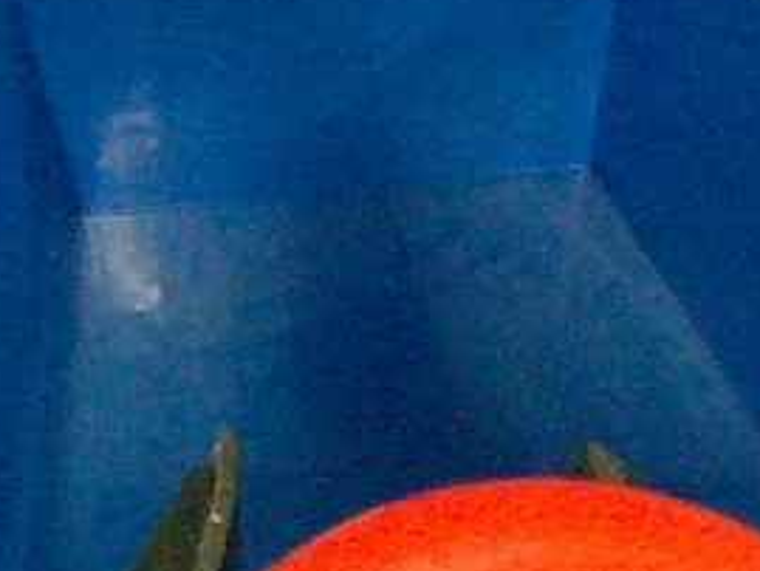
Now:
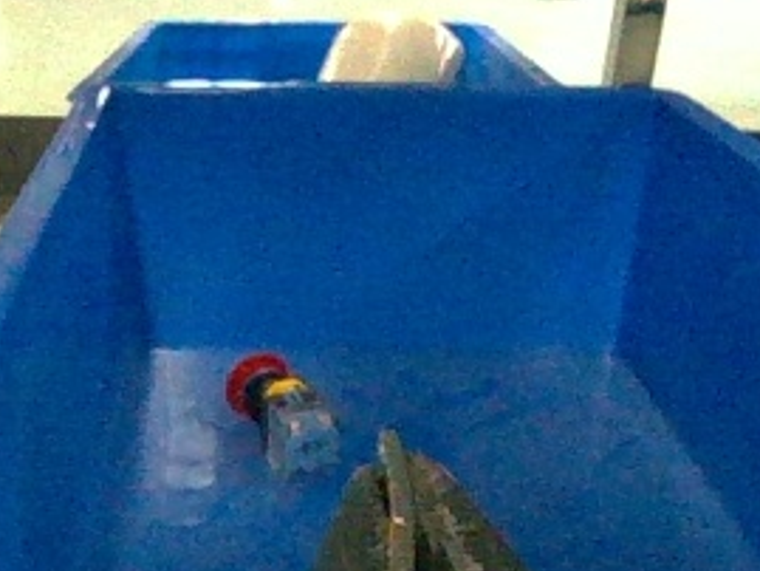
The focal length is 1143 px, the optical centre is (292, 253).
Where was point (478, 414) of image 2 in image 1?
[444, 263]
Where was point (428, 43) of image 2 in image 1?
out of view
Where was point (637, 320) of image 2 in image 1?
[610, 139]
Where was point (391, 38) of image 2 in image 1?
out of view
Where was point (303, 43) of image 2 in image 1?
out of view
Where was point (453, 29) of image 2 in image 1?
out of view
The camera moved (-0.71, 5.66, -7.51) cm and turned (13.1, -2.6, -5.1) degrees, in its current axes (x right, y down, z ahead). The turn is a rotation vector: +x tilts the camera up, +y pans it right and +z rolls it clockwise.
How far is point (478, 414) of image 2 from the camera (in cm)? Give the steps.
Match in image 1: (444, 263)
Lens distortion: small
With the camera's turn undone = (444, 263) rotated by (-13.1, 2.6, 5.1) degrees = (489, 547)
Parallax in y = 547 - 414 = 133 px
Pixels from centre = 547 - 253 = 294 px
Depth = (focal length * move down - pixels from centre * move ahead) / parallax = (1143 * 5.66 - 294 * (-7.51)) / 133 = (6469.38 - (-2207.94)) / 133 = 8677.32 / 133 = 65.2 cm
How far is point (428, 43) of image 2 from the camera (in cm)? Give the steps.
Match in image 1: out of view, so can't triangulate
Depth by eye ≈ 101.4 cm
